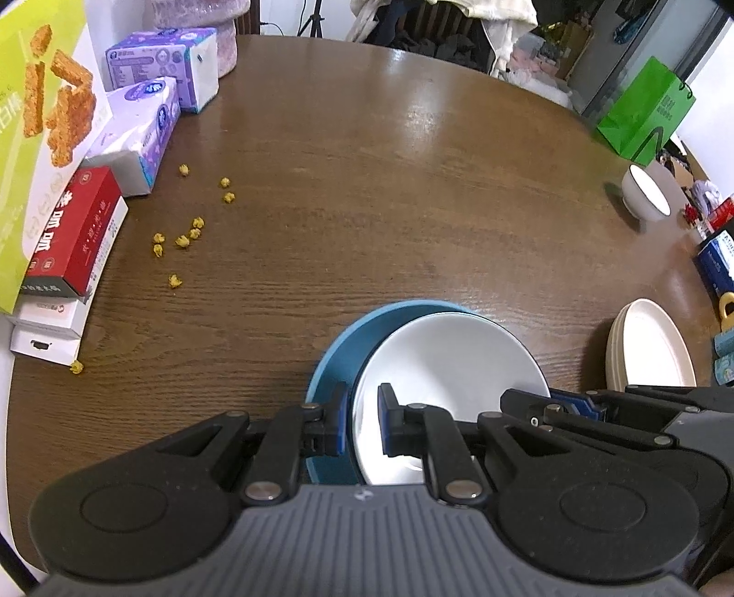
How far from the camera would you say the spot at pixel (x=270, y=385) is (mm)?
235mm
Compute the depth difference, the spot at pixel (x=352, y=91) minus the spot at pixel (x=434, y=297). Give it in mm.
120mm
I wonder if the spot at pixel (x=618, y=310) is further away from the camera than the spot at pixel (x=199, y=177).
Yes
